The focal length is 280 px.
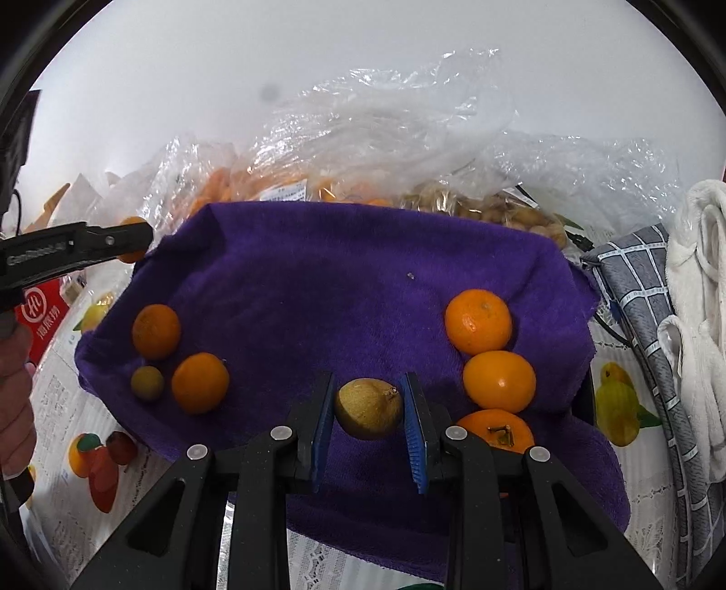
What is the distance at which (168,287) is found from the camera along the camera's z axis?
20.1cm

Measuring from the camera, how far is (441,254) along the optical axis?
0.200m

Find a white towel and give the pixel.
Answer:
(699,291)

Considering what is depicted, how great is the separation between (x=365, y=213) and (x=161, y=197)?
24.9cm

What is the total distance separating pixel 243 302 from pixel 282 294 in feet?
0.103

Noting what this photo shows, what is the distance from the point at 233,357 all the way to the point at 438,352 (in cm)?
12.6

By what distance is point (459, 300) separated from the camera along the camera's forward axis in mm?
151

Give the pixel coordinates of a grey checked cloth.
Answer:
[644, 291]

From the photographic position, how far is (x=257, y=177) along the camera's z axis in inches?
9.46

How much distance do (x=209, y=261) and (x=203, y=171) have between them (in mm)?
118

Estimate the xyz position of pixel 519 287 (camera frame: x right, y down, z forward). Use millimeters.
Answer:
(105, -15, 175)

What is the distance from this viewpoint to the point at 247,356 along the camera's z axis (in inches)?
6.36

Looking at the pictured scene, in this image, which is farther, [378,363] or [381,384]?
[378,363]

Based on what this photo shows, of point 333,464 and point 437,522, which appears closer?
point 437,522

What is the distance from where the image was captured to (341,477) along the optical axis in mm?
114

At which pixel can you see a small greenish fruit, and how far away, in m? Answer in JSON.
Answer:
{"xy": [148, 384], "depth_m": 0.130}

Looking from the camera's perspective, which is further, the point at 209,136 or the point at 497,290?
the point at 209,136

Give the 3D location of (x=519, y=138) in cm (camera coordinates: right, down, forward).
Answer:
(11.5, -13.1, 16.2)

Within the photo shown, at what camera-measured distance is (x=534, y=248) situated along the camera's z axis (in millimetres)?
174

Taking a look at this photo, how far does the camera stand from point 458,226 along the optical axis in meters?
0.191

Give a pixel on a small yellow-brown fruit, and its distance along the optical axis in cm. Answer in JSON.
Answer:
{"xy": [369, 408], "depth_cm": 9.7}
